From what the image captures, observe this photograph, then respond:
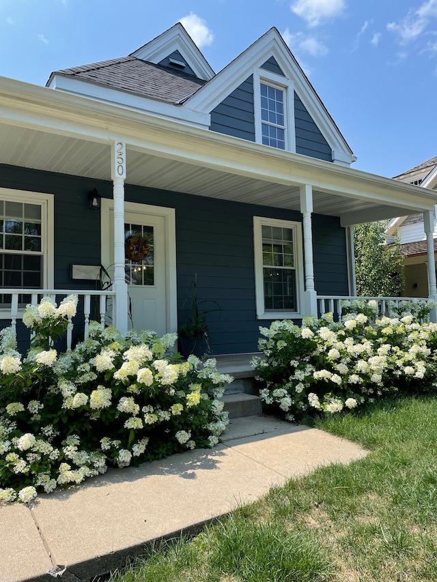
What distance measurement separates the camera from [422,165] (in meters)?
16.0

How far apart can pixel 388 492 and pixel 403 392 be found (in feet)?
8.75

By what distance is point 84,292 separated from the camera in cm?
384

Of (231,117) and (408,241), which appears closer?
(231,117)

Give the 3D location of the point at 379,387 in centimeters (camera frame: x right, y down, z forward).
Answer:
(173, 103, 439)

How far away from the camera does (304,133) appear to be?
786cm

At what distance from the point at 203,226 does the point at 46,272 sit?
94.1 inches

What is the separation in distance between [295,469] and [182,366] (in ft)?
3.75

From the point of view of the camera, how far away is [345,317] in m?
4.99

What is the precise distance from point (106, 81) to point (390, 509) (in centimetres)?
664

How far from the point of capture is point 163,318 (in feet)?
19.3

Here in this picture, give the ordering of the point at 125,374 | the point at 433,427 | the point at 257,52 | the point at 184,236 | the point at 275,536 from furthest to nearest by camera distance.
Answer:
the point at 257,52
the point at 184,236
the point at 433,427
the point at 125,374
the point at 275,536

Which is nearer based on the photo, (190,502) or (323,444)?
(190,502)

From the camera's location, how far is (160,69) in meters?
7.96

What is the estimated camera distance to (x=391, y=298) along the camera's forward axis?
249 inches

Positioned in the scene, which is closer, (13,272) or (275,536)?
(275,536)

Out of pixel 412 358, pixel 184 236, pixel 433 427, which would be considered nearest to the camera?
pixel 433 427

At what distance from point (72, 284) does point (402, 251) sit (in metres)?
11.0

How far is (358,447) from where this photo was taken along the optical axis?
3.15 metres

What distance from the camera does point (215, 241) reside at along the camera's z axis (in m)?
6.40

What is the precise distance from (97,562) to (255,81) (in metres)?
7.51

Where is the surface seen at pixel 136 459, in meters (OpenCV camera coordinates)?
(-0.58, 1.19, 2.88)

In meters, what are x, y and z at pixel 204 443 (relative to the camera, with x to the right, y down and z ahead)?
(-0.11, 1.19, 3.18)
